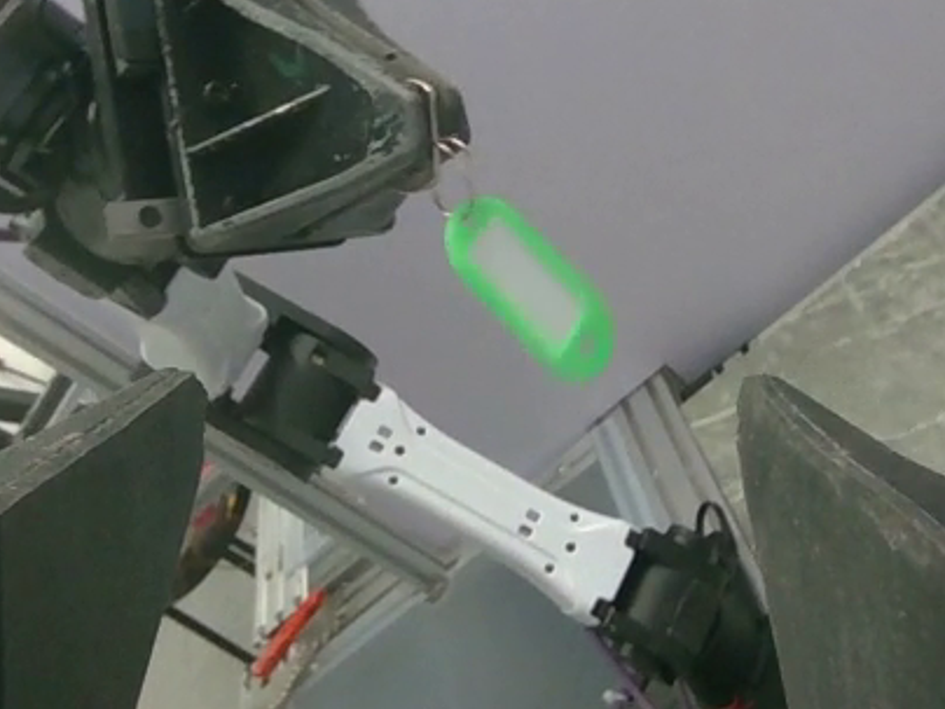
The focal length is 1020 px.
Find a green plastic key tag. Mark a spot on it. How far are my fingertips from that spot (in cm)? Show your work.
Where the fingertips would meet: at (465, 387), depth ≈ 14.9 cm
Green plastic key tag: at (511, 265), depth ≈ 21.4 cm
Forward = object depth - fingertip depth = 21.4 - 14.9 = 6.5 cm
Right of the fingertips ≈ 0.7 cm
Down from the fingertips ≈ -1.7 cm
Total distance = √(forward² + right² + down²) = √(6.5² + 0.7² + (-1.7)²) = 6.8 cm
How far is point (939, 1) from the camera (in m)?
0.803
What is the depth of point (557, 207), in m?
0.834
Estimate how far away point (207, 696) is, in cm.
246.9
